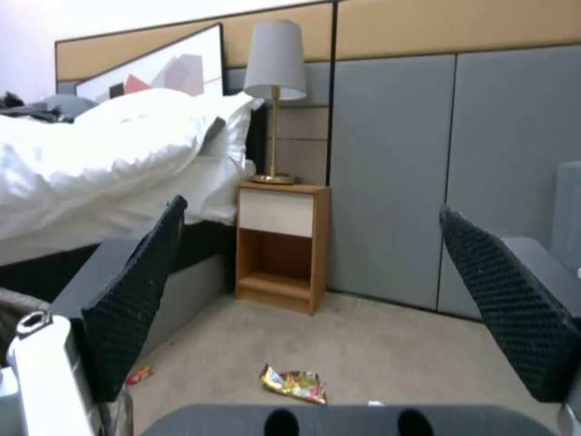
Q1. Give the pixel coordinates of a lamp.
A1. [275, 91]

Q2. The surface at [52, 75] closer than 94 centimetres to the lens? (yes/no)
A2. No

